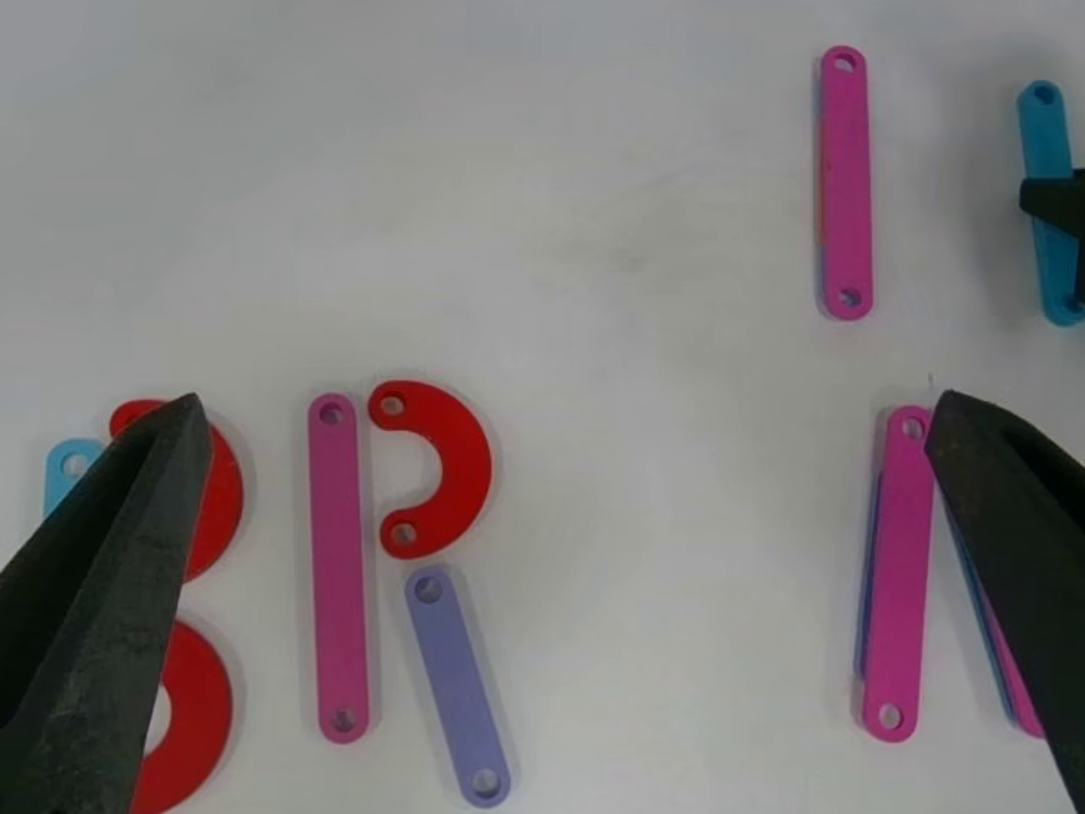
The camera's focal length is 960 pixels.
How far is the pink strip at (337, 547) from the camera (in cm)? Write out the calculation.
Actual span ≈ 13.0 cm
Edges: (331, 394), (345, 741)
Span in pixels = √((345 - 331)² + (741 - 394)²) = 347 px
Depth = focal length × actual span / span in pixels = 960 × 13.0 / 347 = 36.0 cm
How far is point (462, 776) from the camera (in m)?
0.337
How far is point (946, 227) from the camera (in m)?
0.417
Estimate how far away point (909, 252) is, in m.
0.412
